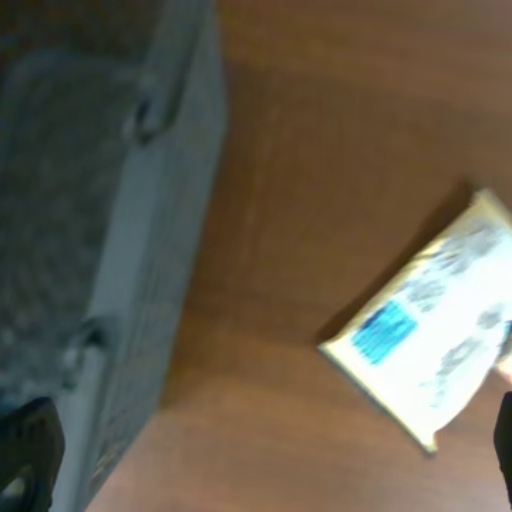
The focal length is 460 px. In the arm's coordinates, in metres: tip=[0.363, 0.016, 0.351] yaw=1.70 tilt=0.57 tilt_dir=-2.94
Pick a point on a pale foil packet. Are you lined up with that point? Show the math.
Pale foil packet: pixel (416, 347)
Where the gripper would land: (297, 333)
Offset right in the picture ~ 0.108 m
Offset up in the picture ~ -0.010 m
Picture right, in the arm's axes = (cos(yaw), sin(yaw)) = (cos(1.70), sin(1.70)) = (-0.129, 0.992)
Picture up, in the arm's axes = (-sin(yaw), cos(yaw)) = (-0.992, -0.129)
Move = offset right * picture right + offset up * picture up = 0.108 * (-0.129, 0.992) + (-0.010) * (-0.992, -0.129) = (-0.004, 0.108) m
Target = tip + move = (0.363, 0.016) + (-0.004, 0.108) = (0.359, 0.124) m
Distance to move = sqrt((-0.004)**2 + 0.108**2) = 0.108 m
Lined up (within 0.02 m)? 0.108 >= 0.02, so no
